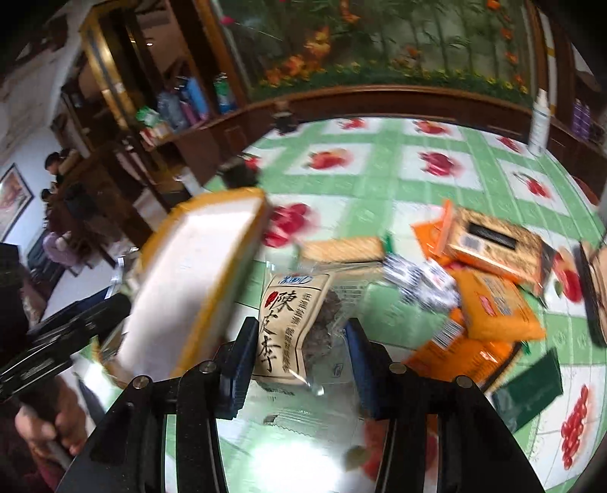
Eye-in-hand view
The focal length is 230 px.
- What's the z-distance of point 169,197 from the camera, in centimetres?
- Point 169,197 sits about 206.7cm away.
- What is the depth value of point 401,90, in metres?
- The depth is 0.832m.
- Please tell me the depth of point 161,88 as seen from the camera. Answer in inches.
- I'd say 52.9in.
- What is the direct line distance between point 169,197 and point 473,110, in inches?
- Looks like 101.6in.
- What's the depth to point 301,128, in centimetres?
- Looks like 56.5cm.
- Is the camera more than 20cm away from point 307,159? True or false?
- true
